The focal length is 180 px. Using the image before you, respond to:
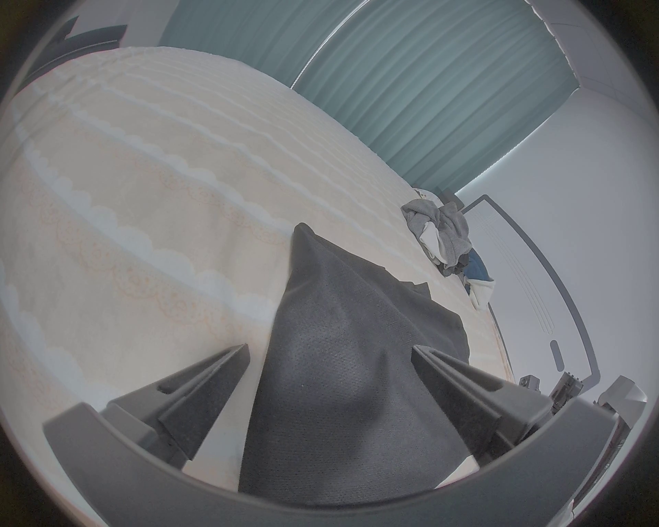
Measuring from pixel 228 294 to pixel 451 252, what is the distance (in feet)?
1.495

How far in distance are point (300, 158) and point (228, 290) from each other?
233mm

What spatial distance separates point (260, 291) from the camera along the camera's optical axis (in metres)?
0.106

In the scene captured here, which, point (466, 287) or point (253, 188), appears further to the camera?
point (466, 287)

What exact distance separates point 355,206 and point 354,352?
0.221 meters

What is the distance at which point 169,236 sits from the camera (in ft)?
0.272

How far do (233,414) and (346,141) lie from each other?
0.772 metres

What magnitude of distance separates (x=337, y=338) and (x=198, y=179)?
15.8 cm

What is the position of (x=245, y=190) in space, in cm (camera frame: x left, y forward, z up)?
(7.4, 14.1, 6.4)

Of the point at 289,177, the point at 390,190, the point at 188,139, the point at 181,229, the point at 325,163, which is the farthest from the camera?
the point at 390,190

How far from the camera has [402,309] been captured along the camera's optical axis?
0.170 meters

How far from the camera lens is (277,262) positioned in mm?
126

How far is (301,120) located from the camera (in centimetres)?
39.3

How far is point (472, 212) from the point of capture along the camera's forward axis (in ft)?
3.756

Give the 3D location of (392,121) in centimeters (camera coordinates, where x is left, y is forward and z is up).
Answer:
(-49.4, 112.4, 111.6)

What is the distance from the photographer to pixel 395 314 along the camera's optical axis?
140 millimetres

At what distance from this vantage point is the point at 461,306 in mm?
412

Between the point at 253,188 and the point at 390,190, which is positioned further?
the point at 390,190

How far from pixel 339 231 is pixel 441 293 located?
280 mm

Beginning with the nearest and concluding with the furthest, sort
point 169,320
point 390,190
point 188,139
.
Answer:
1. point 169,320
2. point 188,139
3. point 390,190

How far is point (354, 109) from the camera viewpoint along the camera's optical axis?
109.4cm

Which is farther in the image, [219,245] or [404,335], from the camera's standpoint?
[404,335]

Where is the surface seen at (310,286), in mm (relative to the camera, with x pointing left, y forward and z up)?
(13, 117, -15)
